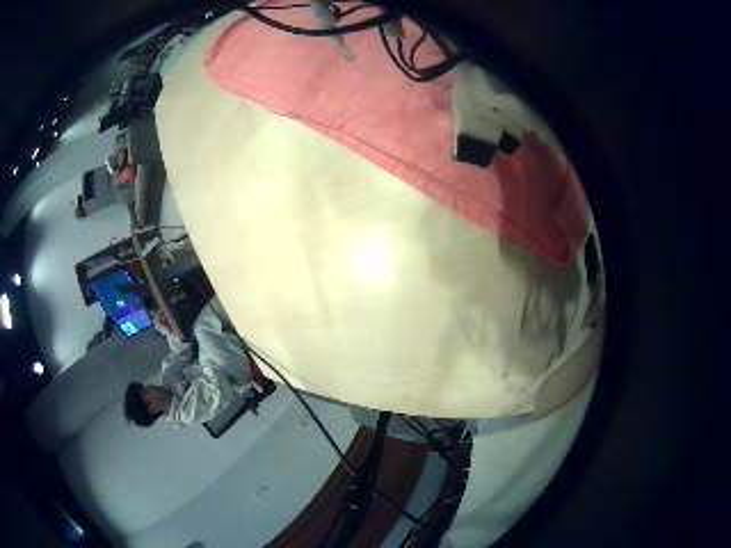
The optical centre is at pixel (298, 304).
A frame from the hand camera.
- How far off is the surface at (298, 208) from the surface at (357, 245) in inches?
- 2.2 in.
- How far does the surface at (172, 343) sit from the surface at (293, 448) in inches?
- 53.6 in.
- What's the camera's distance to the surface at (172, 400) in inches?
- 28.7 in.
- quick q: the surface at (172, 343) under 10 in from the cam?
- No.
